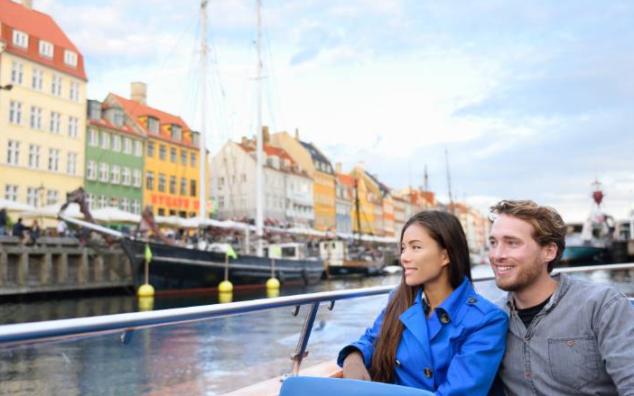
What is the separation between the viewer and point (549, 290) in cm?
222

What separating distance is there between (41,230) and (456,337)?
29.7 m

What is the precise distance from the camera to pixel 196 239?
32599mm

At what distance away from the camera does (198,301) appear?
23.2 meters

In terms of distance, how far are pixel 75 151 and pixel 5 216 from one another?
47.3 feet

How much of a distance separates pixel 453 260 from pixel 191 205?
49.9 metres

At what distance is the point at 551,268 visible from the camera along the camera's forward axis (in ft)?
7.50

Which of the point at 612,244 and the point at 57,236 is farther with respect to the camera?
the point at 612,244

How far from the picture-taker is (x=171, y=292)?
2587 cm

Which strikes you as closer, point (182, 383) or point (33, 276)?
point (182, 383)

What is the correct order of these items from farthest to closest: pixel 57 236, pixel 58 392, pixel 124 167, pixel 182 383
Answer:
pixel 124 167
pixel 57 236
pixel 182 383
pixel 58 392

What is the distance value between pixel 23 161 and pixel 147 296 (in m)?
16.5

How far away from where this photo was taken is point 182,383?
707cm

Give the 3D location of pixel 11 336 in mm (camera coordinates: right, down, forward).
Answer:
(-734, 334, 1444)

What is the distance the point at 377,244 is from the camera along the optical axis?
231ft

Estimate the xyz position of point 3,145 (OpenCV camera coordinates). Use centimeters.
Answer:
(-1793, -299, 3429)

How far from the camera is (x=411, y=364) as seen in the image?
7.38ft

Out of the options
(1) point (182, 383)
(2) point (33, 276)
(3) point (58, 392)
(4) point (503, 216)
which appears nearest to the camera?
(4) point (503, 216)

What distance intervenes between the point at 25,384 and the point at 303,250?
33.5 metres

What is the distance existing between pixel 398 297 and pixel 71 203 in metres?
27.4

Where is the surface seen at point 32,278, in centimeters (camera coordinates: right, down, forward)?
(-1129, 320, 2394)

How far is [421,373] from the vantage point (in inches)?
87.2

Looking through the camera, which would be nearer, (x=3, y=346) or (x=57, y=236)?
(x=3, y=346)
